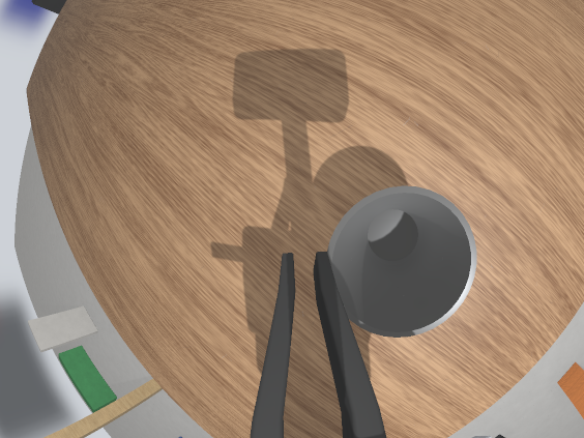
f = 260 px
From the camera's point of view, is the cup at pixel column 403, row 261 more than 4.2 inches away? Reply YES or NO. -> YES.
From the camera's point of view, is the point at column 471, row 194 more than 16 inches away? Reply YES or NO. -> NO.
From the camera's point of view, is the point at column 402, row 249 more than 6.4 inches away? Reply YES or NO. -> YES.
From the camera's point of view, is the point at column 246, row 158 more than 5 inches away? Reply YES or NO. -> YES.
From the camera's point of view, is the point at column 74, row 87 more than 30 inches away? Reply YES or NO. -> NO.
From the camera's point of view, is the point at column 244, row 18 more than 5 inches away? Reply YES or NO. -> YES.
